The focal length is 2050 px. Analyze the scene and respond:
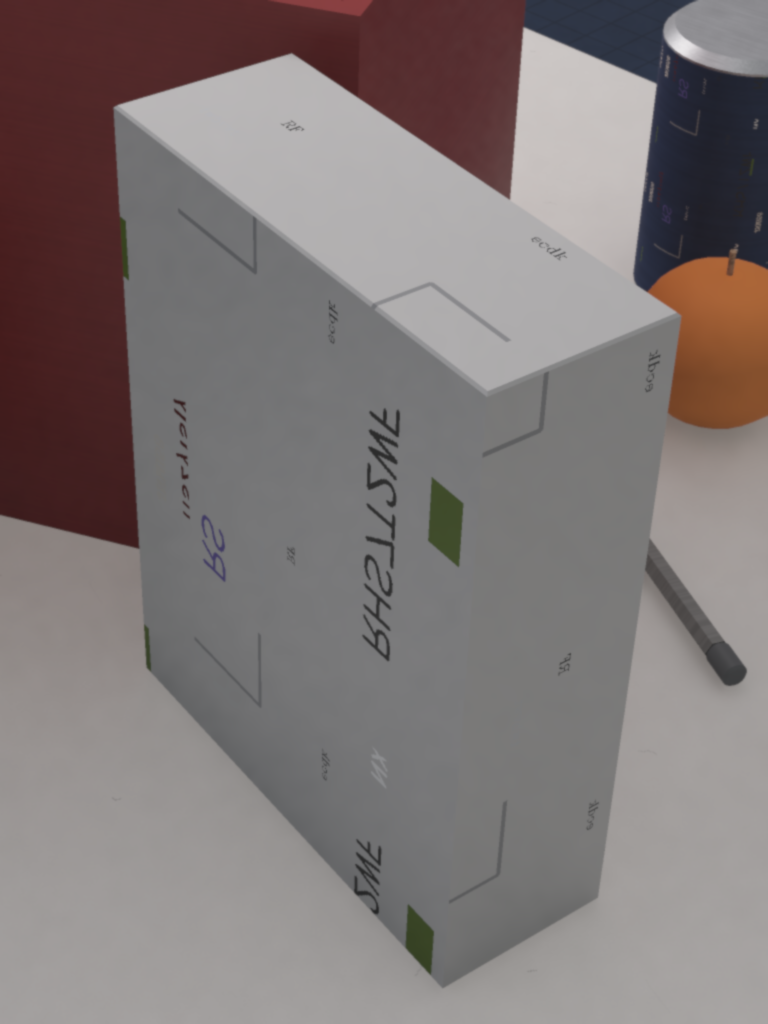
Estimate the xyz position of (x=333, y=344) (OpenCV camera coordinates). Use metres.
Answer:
(-0.012, -0.041, 0.506)

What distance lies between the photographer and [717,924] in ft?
2.004

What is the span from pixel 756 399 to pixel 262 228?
0.313m

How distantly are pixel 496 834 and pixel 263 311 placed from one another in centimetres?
15.6

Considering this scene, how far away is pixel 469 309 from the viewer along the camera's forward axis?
0.484 meters

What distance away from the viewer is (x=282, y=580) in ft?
1.897

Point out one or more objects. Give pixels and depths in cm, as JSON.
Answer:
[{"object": "box", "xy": [388, 496], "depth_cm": 51.1}]

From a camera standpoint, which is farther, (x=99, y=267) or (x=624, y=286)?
(x=99, y=267)

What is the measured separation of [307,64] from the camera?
58.0 cm

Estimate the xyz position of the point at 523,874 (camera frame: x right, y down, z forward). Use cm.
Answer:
(4.0, 10.3, 58.2)

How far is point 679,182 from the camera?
0.826 meters

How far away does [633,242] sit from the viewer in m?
0.914

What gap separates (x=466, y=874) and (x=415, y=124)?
249 mm

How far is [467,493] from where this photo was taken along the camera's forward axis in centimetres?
47.9

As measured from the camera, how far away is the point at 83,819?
63.6 cm

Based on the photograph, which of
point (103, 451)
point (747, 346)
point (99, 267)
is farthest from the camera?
point (747, 346)

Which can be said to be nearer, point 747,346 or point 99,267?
point 99,267

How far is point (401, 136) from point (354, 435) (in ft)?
0.293
